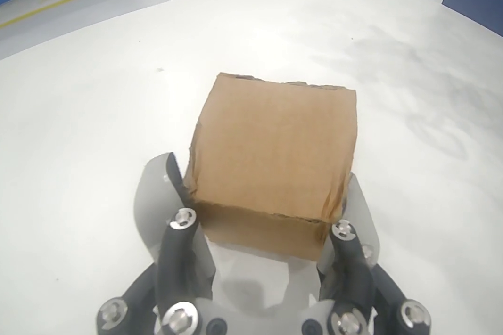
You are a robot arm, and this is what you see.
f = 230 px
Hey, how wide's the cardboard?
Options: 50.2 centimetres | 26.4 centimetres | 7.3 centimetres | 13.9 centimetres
7.3 centimetres

